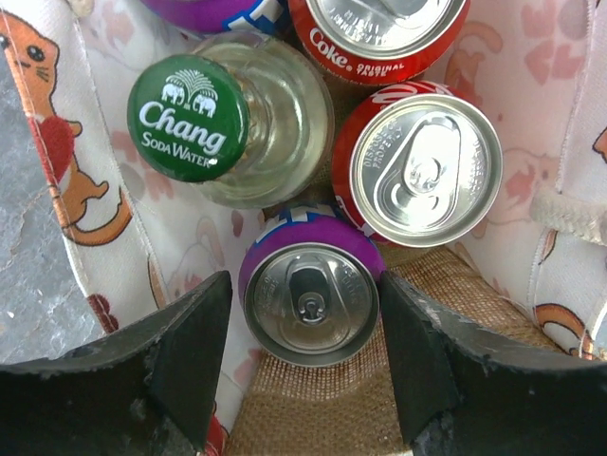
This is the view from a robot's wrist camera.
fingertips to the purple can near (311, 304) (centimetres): 2
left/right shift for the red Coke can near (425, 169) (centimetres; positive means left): -4
